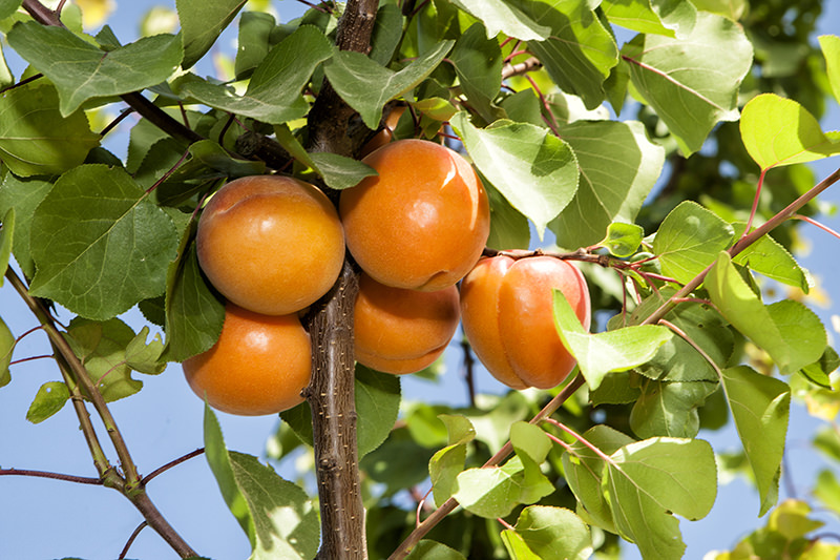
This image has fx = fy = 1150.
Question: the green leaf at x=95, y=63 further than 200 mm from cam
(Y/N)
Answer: Y.

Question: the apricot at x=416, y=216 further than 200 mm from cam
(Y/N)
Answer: Y.

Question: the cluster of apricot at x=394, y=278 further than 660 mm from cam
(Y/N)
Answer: N.

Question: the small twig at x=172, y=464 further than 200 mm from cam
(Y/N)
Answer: Y.

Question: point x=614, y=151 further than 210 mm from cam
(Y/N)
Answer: Y.

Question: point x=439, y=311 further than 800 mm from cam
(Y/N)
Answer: N.

